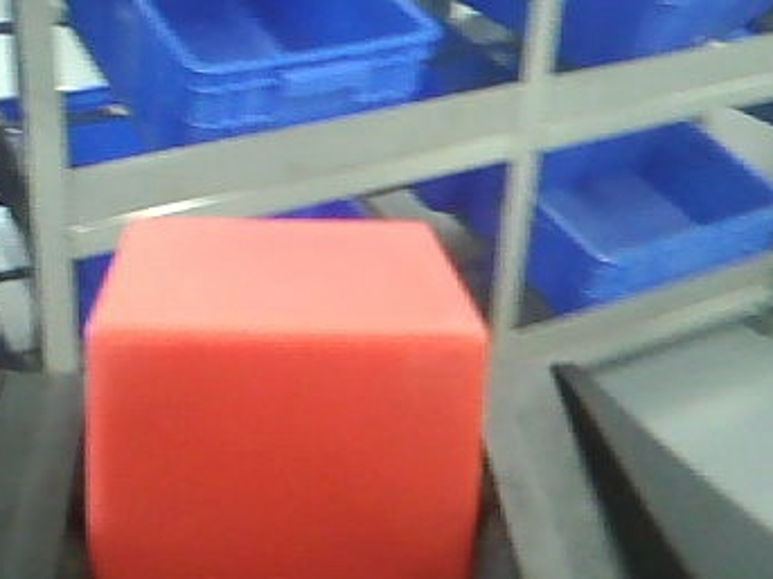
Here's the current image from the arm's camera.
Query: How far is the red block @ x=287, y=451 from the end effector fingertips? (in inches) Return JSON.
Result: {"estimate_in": 0.6}
